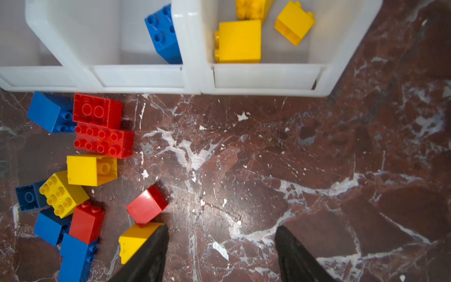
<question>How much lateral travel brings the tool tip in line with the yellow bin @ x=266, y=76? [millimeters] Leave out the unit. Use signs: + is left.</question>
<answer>-43</answer>
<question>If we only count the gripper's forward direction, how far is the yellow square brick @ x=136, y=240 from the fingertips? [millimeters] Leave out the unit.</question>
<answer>53</answer>
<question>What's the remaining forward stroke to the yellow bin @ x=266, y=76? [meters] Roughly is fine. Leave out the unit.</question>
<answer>0.09</answer>
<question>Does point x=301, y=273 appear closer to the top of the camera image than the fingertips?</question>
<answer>no</answer>
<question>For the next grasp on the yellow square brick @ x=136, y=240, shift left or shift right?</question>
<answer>left</answer>
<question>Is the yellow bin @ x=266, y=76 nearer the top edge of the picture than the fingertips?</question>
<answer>yes</answer>
